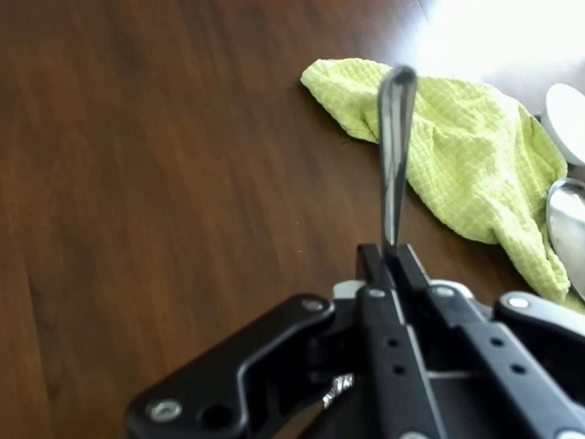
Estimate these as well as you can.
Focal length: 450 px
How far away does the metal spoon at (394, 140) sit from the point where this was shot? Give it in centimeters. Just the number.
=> 15.4
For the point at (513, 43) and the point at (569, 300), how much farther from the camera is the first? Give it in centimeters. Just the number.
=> 20.7
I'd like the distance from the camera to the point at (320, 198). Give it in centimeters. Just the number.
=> 43.0
